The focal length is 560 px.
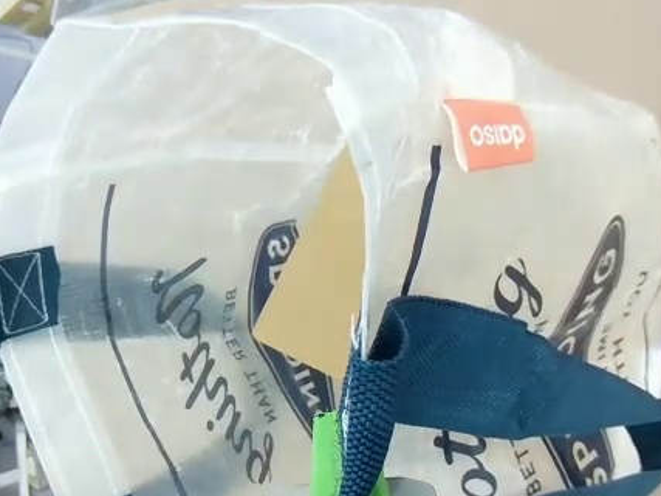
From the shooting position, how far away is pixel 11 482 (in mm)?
2067

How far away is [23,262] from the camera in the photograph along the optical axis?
0.198 m

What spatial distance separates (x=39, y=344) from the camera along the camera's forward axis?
202mm

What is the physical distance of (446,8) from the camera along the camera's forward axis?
405 millimetres

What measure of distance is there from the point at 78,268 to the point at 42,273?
1.5 centimetres

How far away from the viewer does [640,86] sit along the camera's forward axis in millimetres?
341

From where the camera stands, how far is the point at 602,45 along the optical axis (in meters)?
0.353

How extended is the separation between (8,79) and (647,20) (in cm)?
252.6

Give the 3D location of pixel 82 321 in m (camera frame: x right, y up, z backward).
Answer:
(-0.101, -0.029, -0.214)

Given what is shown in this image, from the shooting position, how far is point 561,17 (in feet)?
1.200

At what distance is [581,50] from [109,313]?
0.348 metres

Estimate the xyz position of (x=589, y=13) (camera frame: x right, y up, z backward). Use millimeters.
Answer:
(187, 172, -356)

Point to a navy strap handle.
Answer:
[471,391]

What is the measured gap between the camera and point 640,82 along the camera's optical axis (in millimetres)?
341
